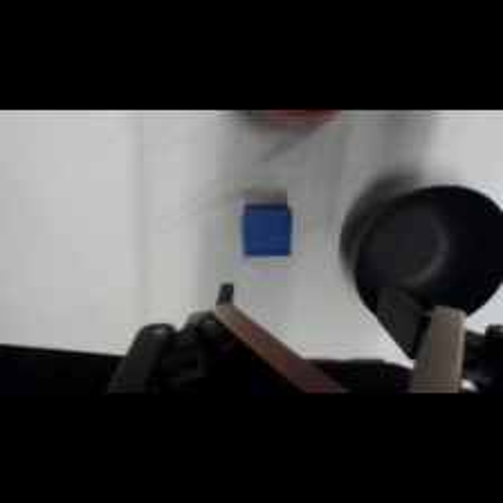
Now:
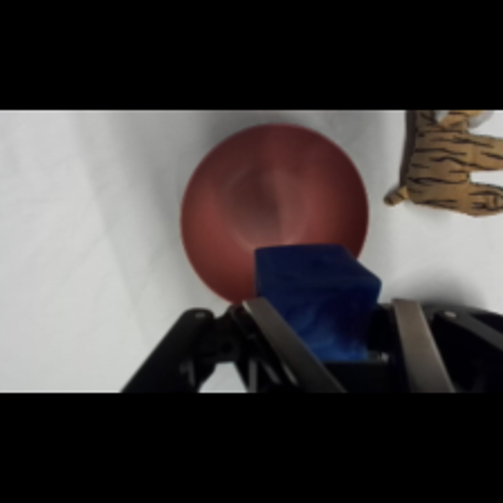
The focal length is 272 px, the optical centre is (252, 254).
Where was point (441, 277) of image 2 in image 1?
[445, 174]
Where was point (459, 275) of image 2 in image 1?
[463, 178]
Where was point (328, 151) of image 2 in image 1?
out of view
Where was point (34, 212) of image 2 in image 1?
out of view
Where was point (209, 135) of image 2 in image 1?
out of view
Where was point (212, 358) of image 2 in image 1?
on the gripper
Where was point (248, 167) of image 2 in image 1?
out of view
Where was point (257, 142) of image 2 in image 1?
out of view
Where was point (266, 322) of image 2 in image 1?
on the gripper
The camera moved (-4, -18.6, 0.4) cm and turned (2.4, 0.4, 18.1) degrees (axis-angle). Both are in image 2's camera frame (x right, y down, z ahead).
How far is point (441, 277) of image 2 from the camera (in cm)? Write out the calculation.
Same point in image 1: (445, 174)
Lens distortion: small
Without the rotation = (445, 174) rotated by (-2.4, -0.4, -18.1) degrees = (407, 132)
Shift in y = 132 − 277 = -145 px
Pixels from centre = 132 − 254 = -122 px
Depth = (focal length × move down − pixels from centre × move ahead) ÷ shift = (272 × (-18.6) − (-122) × 0.4) ÷ (-145) = (-5059.2 − (-48.8)) ÷ (-145) = -5010.4 ÷ (-145) = 34.6 cm
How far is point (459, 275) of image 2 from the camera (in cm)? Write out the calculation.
Same point in image 1: (463, 178)
Lens distortion: small
Without the rotation = (463, 178) rotated by (-2.4, -0.4, -18.1) degrees = (425, 130)
Shift in y = 130 − 275 = -145 px
Pixels from centre = 130 − 254 = -124 px
Depth = (focal length × move down − pixels from centre × move ahead) ÷ shift = (272 × (-18.6) − (-124) × 0.4) ÷ (-145) = (-5059.2 − (-49.6)) ÷ (-145) = -5009.6 ÷ (-145) = 34.5 cm
